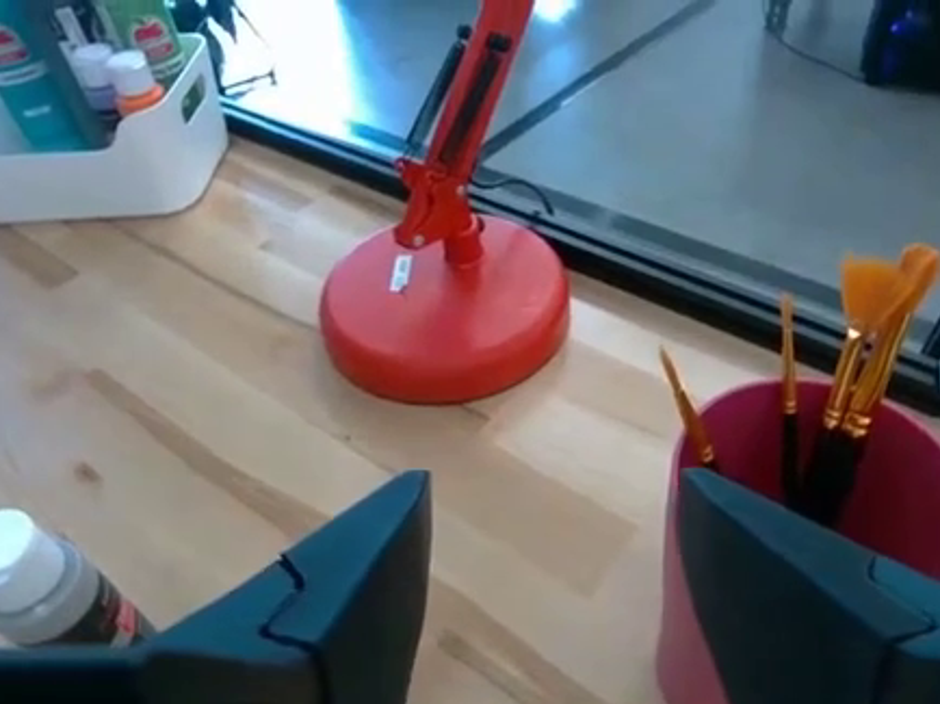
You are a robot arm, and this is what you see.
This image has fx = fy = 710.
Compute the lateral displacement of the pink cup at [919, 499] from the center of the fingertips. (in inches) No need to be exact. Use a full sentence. For the fingers to line up with the pink cup at [919, 499], the hand should shift 4 in to the right.
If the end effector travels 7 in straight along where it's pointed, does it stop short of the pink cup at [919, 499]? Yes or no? No
